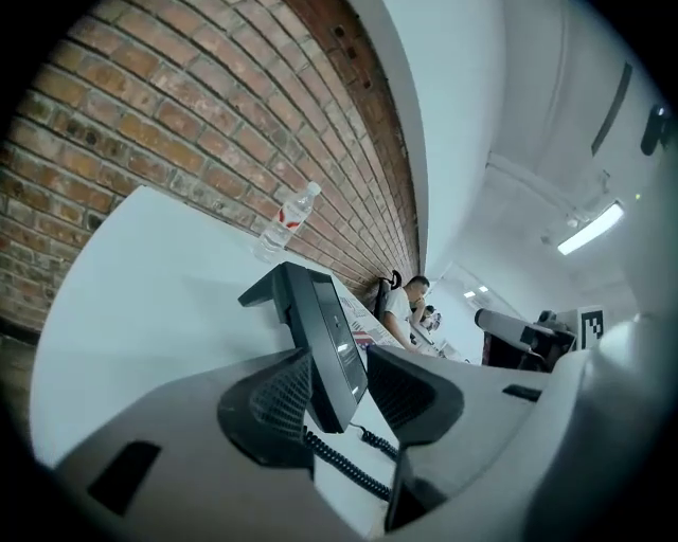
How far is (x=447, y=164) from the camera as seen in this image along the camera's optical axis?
0.714m

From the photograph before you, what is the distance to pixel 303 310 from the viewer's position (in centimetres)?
16.7

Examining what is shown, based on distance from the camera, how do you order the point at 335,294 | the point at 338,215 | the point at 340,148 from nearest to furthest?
the point at 335,294 → the point at 340,148 → the point at 338,215

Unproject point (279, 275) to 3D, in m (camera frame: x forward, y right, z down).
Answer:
(0.173, -0.069, 0.006)

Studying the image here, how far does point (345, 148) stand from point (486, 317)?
0.603 metres

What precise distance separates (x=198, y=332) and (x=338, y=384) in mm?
162

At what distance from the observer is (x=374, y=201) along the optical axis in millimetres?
760

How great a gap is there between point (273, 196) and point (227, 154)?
6.96 inches

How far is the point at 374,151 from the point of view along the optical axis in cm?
55.8

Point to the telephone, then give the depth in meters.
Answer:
[322, 328], 0.182 meters

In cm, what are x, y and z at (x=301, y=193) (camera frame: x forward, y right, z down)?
(34.8, -9.3, -18.1)

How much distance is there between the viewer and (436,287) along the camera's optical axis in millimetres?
4917

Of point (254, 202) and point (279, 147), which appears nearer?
point (279, 147)

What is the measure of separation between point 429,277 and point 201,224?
3.396 m

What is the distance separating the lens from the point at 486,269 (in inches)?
94.88

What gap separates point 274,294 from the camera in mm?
175

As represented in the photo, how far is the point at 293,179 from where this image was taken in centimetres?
44.4

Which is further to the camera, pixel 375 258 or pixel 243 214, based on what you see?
pixel 375 258
